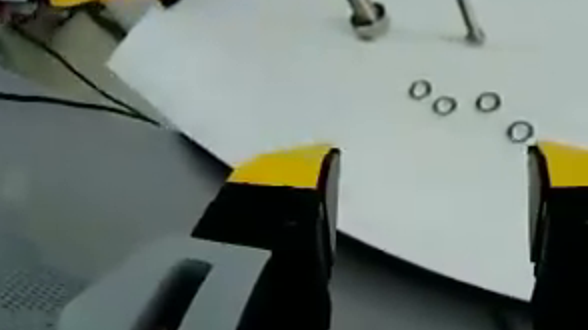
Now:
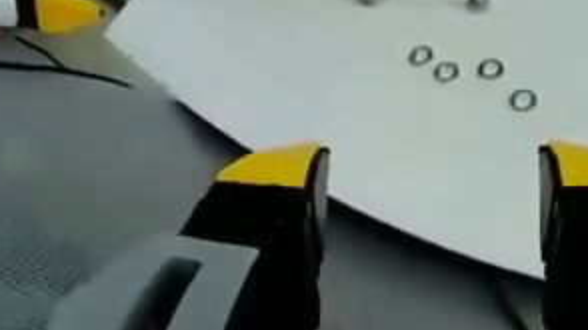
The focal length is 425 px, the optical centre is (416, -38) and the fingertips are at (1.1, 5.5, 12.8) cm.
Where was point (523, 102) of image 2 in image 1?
[520, 133]
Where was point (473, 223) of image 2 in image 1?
[474, 251]
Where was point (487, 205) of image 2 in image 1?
[486, 233]
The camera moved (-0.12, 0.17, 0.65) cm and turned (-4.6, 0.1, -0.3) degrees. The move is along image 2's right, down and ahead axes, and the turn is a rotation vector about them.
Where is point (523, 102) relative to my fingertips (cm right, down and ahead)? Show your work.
Match in image 1: (520, 133)
Lens distortion: too large to triangulate
Depth by eye ≈ 27.2 cm
Right of the camera ≈ 7.3 cm
Down from the camera ≈ 9.5 cm
From the fingertips = (right, down, depth) − fingertips = (7.3, 9.5, 27.2) − (1.1, 5.5, 12.8) = (6.2, 4.0, 14.4) cm
Is that point where the fingertips would close? no
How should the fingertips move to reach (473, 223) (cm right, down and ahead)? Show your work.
Match in image 1: (474, 251)
Lens distortion: too large to triangulate
Depth by eye ≈ 22.0 cm
Right of the camera ≈ 3.4 cm
Down from the camera ≈ 15.8 cm
From the fingertips = (right, down, depth) − fingertips = (3.4, 15.8, 22.0) − (1.1, 5.5, 12.8) = (2.3, 10.3, 9.2) cm
Is that point where the fingertips would close? no
